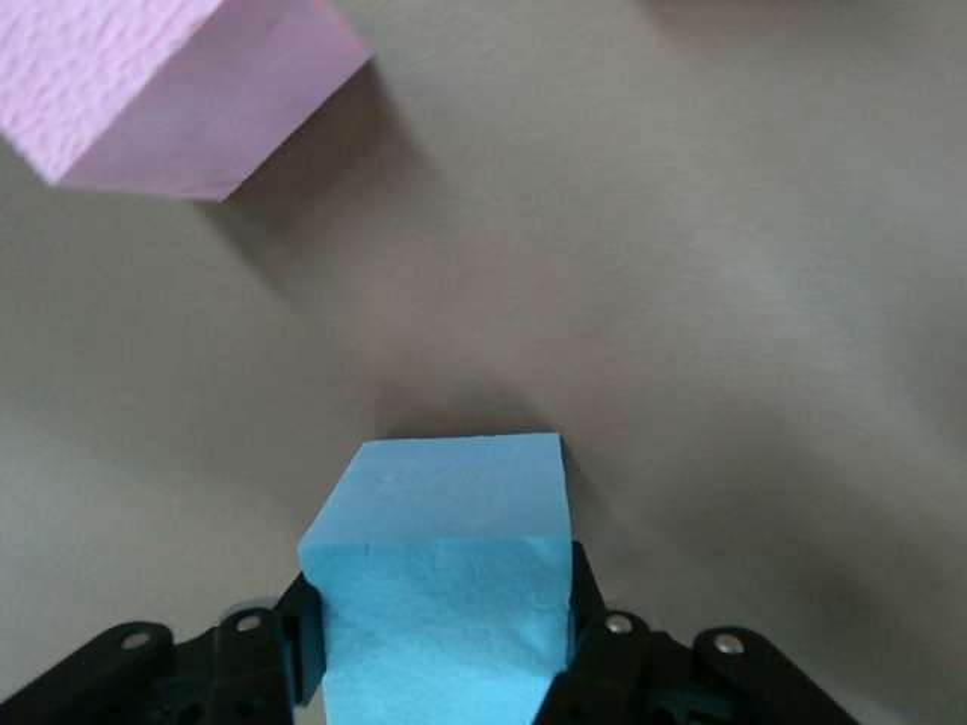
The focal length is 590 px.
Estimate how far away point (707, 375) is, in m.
0.172
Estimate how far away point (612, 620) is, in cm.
10.6
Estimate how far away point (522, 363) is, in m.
0.175
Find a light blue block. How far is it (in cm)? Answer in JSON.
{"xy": [434, 552], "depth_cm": 12.1}
